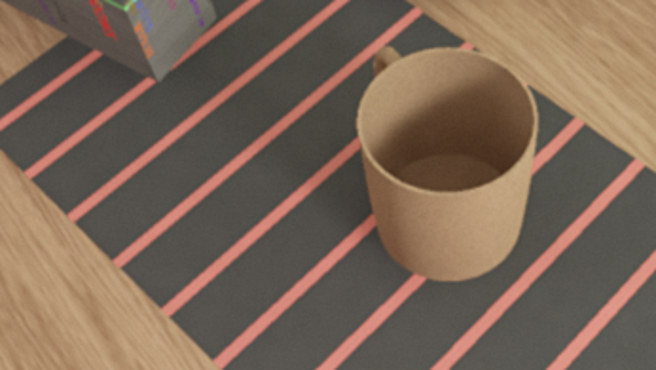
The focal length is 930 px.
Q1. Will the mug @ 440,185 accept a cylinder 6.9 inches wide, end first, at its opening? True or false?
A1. False

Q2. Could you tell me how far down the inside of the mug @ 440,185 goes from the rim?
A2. 4.1 inches

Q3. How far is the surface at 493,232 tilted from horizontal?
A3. 89 deg

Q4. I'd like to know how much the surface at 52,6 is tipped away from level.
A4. 90 deg

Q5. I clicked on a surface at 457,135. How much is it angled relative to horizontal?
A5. 87 deg

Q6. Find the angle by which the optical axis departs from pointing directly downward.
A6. 32 deg

